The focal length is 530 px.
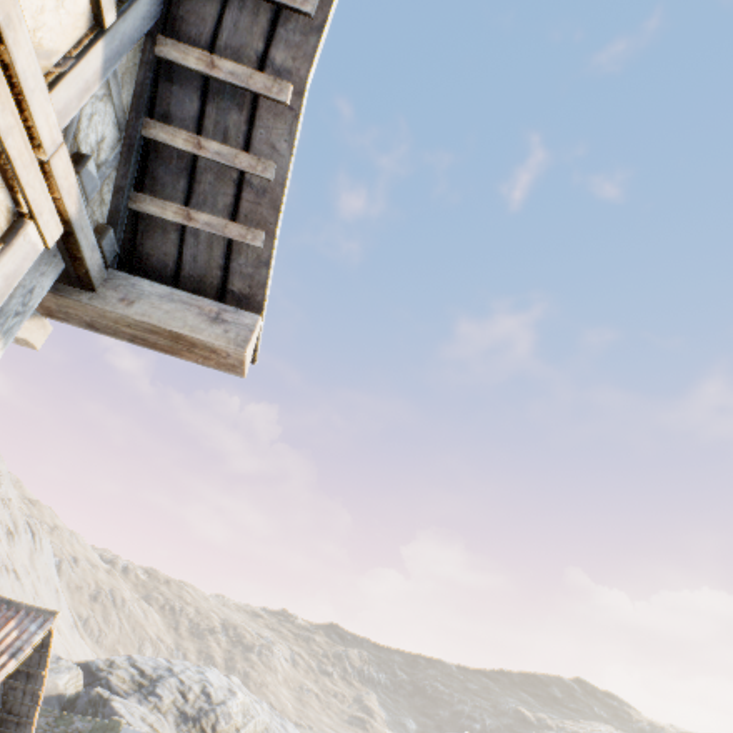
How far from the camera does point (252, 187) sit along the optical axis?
283 cm

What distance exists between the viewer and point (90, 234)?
2503 millimetres

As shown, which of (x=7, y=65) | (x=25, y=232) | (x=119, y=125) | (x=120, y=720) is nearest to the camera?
(x=7, y=65)

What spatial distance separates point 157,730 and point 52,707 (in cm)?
549

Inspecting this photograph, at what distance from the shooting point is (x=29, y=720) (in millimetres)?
10467

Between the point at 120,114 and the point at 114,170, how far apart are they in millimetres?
252

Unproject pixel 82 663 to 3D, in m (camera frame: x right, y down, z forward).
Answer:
(-17.83, 18.77, 31.62)

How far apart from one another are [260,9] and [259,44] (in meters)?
0.15

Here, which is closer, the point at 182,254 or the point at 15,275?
the point at 15,275

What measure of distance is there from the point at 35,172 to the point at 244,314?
3.42 ft

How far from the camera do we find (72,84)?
2139 mm

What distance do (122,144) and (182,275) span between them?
25.8 inches

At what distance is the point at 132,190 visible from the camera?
2817 mm

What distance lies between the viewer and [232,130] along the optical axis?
2.78 metres

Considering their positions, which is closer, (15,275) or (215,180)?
(15,275)

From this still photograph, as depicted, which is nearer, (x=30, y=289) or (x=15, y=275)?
(x=15, y=275)

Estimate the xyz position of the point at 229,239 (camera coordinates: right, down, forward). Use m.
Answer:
(-0.72, -0.64, 2.87)

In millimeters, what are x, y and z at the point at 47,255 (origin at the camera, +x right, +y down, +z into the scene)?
(-1400, -467, 2401)

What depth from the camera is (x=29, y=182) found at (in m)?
2.06

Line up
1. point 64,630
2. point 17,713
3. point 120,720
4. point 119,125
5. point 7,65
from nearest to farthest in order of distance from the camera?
point 7,65, point 119,125, point 17,713, point 120,720, point 64,630

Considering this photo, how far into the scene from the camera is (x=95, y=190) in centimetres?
246

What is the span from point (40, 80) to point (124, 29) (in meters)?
0.63

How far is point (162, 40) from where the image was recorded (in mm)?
2681
